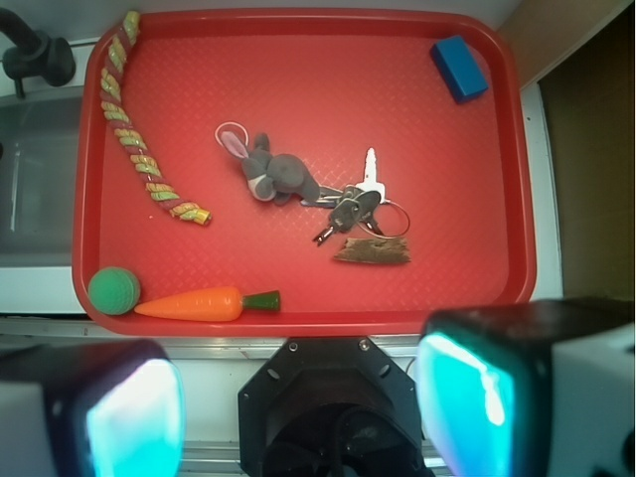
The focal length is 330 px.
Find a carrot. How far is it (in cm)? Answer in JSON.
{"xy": [204, 303], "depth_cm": 26.5}
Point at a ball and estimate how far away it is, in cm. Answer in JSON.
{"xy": [113, 290], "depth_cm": 25.3}
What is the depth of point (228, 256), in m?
0.286
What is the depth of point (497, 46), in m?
0.297
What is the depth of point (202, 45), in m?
0.304
